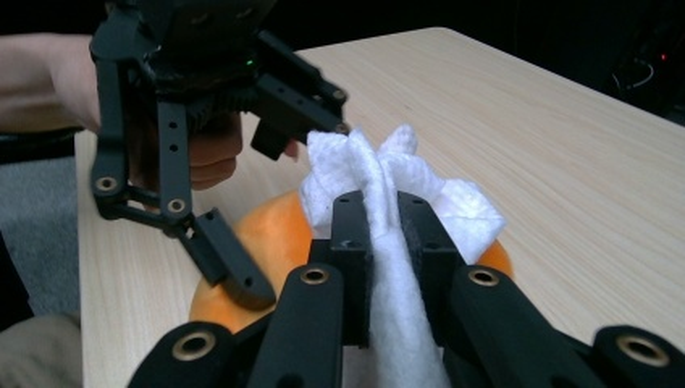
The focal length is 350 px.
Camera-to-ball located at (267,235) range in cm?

12.5 cm.

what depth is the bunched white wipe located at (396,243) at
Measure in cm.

8.5 cm.

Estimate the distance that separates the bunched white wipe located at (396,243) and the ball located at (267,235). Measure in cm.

5.7 cm.

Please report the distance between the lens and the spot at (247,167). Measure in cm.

33.0 cm.

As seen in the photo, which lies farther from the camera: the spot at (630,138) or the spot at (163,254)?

The spot at (630,138).

